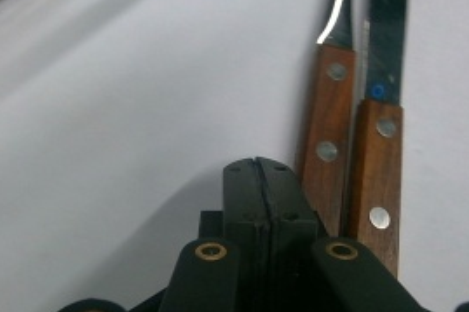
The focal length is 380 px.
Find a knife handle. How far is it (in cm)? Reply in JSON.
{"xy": [372, 225], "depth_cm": 10.6}
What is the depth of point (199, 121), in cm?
12.3
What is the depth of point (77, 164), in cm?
11.7
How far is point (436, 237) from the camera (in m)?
0.117
